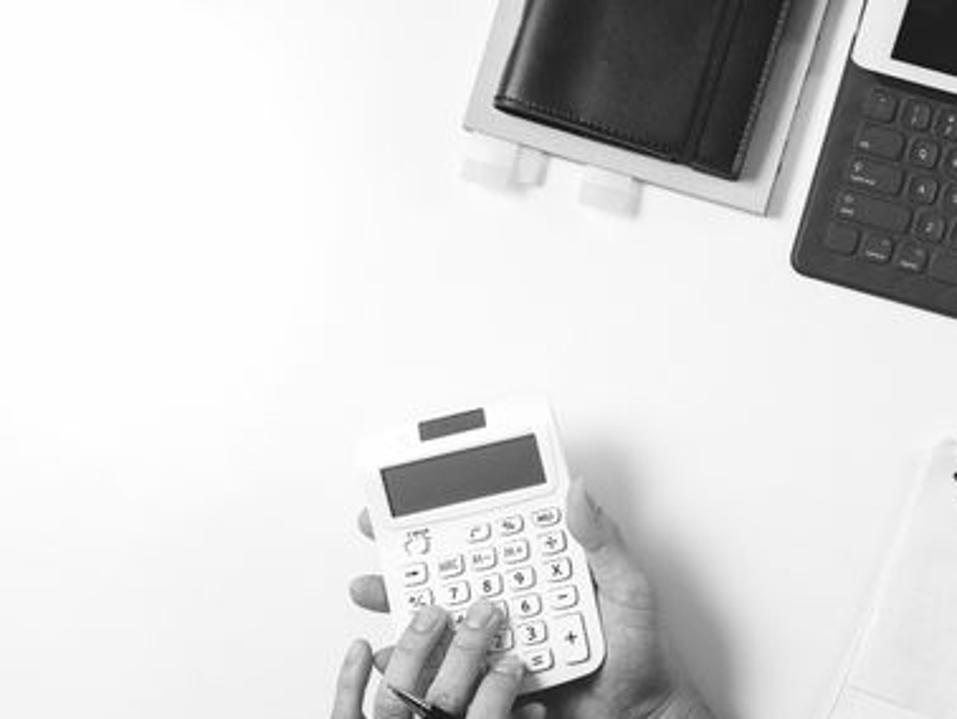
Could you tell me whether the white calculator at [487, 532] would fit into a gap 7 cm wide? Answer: No
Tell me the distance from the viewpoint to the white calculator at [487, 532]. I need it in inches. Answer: 39.2 in
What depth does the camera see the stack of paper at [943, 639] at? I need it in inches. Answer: 40.2 in
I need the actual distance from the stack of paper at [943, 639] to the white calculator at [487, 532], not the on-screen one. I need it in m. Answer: 0.238 m
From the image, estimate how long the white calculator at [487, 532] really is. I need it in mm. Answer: 148 mm
